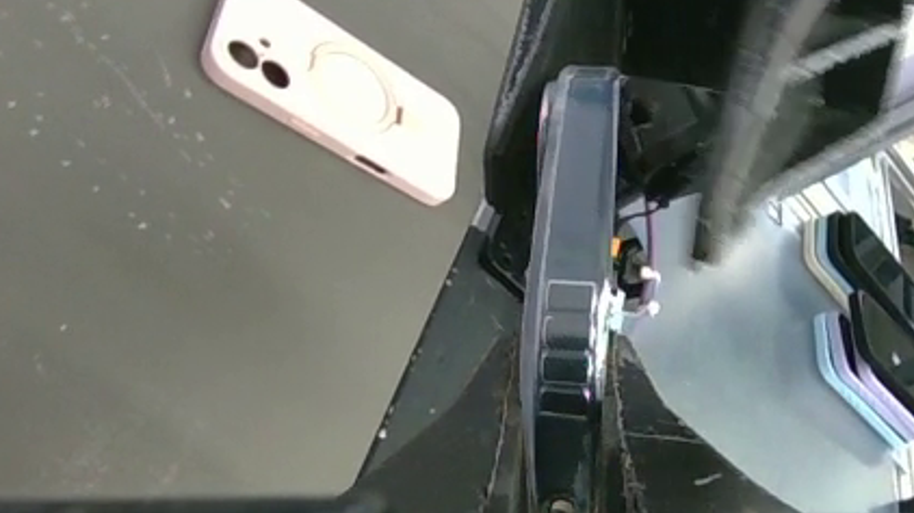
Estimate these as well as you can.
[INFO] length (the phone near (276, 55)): 6.0 inches
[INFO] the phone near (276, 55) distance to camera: 16.5 inches
